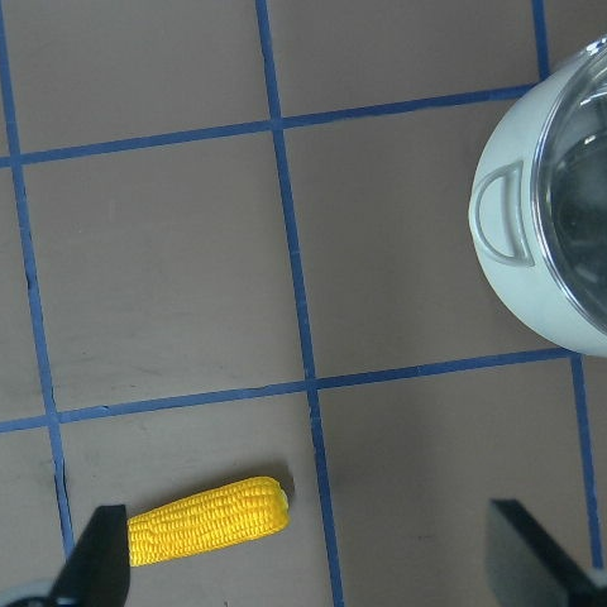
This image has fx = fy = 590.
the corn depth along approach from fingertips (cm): 31.9
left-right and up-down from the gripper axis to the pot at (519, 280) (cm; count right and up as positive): [+18.7, +4.6]
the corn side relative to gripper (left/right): left
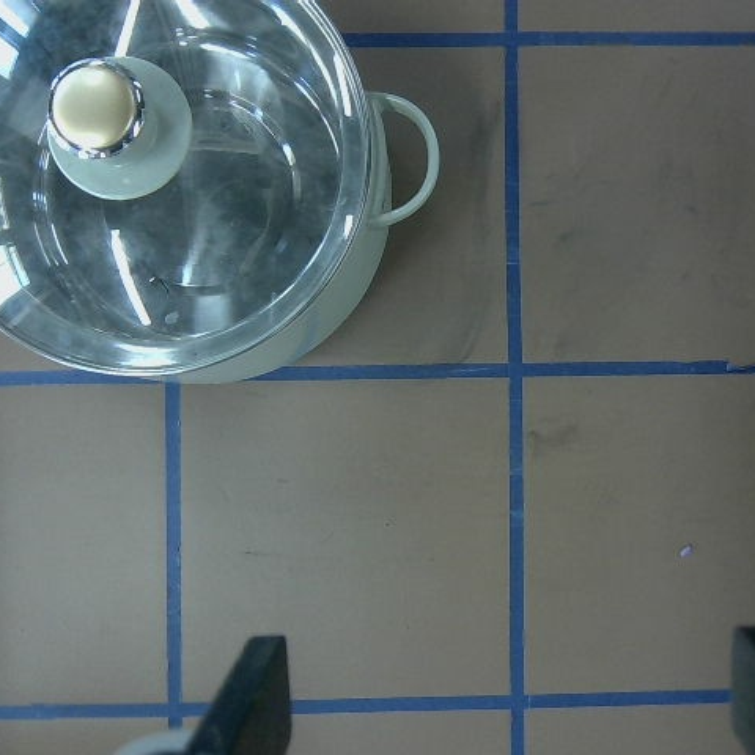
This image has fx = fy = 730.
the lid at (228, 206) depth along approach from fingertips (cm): 29.3
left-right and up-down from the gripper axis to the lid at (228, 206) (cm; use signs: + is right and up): [-14.7, +13.5]
